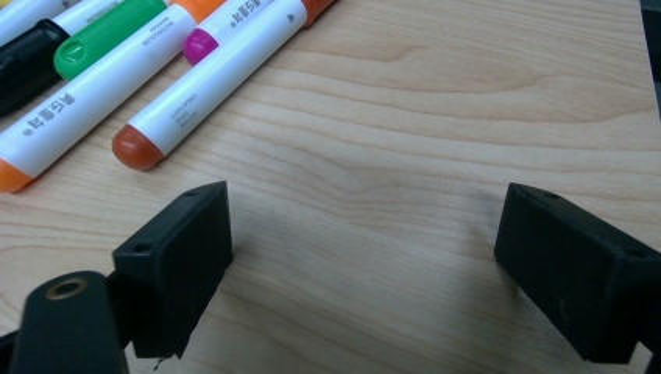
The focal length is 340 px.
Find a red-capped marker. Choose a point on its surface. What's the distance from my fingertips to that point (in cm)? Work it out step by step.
Where the fingertips would meet: pixel (356, 206), depth ≈ 11.2 cm
Red-capped marker: pixel (211, 86), depth ≈ 11.8 cm
Ahead = object depth − fingertip depth = 11.8 − 11.2 = 0.6 cm
Right of the fingertips ≈ -5.0 cm
Down from the fingertips ≈ -4.2 cm
Distance = √(ahead² + right² + down²) = √(0.6² + (-5.0)² + (-4.2)²) = 6.6 cm
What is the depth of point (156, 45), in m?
0.127
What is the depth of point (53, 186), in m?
0.113
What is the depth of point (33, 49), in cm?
12.4
